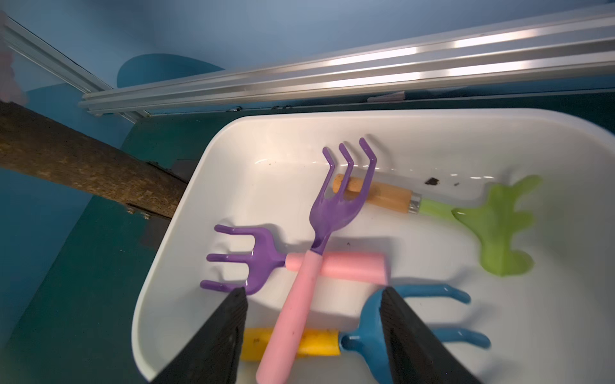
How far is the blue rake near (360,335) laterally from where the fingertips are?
46 mm right.
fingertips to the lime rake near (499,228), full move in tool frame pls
165 mm right / 25 mm down / 89 mm forward.
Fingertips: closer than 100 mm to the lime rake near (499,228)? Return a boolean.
False
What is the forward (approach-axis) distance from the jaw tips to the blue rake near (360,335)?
50 mm.
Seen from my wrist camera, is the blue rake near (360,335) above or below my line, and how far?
103 mm down.
